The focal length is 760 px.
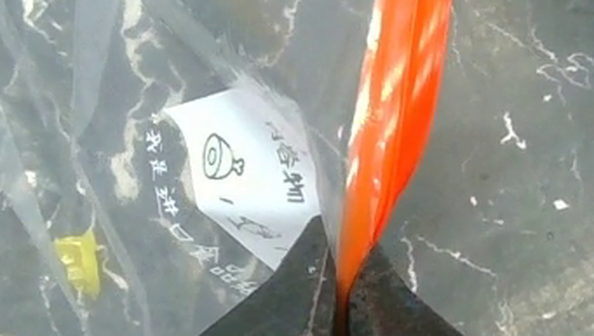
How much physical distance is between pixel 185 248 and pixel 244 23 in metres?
0.096

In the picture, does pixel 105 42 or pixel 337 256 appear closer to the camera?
pixel 337 256

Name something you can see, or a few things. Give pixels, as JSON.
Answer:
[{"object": "zipper", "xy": [422, 14]}]

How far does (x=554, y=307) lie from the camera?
0.293 m

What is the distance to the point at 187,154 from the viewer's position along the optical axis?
316 millimetres

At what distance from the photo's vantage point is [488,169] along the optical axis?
0.298m

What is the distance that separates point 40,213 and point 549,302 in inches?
8.34

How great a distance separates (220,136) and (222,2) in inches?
2.20

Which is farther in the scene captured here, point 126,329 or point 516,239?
point 126,329

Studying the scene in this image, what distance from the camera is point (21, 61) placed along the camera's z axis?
1.070 feet

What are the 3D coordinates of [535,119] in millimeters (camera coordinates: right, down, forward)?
(96, -20, 295)

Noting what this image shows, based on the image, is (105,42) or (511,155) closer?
(511,155)

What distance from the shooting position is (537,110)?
0.969ft

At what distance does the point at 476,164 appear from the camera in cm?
29.9

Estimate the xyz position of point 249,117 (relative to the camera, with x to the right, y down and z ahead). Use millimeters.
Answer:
(-19, -21, 313)

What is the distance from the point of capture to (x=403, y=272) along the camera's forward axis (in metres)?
0.302

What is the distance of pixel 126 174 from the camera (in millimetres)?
319

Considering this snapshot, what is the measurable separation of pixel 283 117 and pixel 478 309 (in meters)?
0.110
